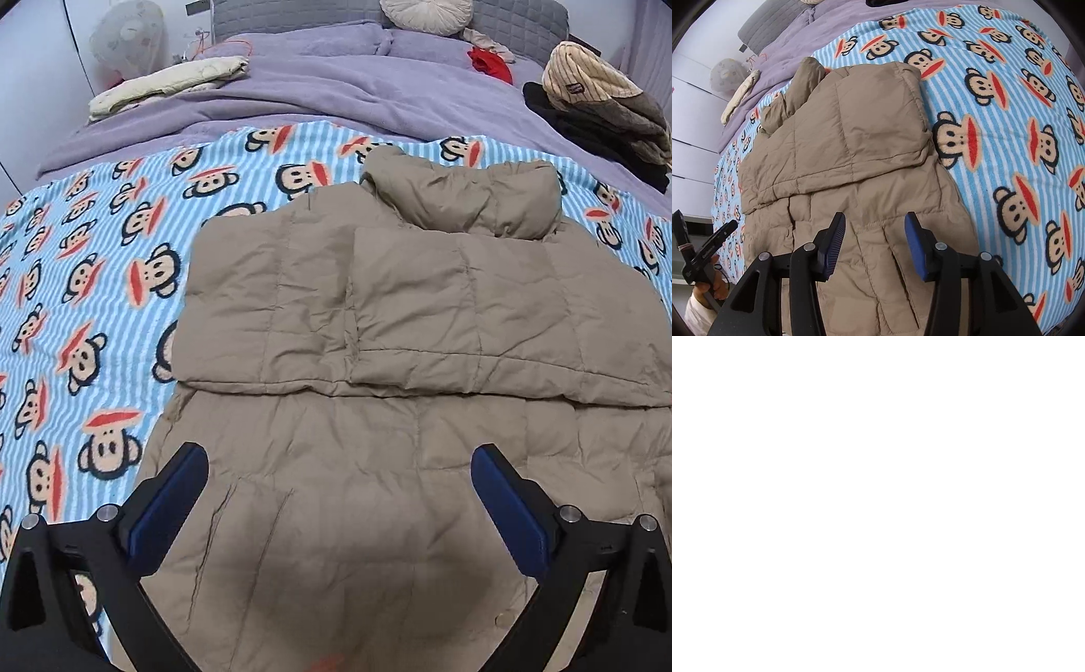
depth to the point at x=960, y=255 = 2.7 inches
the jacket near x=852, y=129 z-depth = 7.4 inches
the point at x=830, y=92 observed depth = 8.8 inches
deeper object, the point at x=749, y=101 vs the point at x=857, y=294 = The point at x=749, y=101
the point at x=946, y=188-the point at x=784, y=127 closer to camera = The point at x=946, y=188
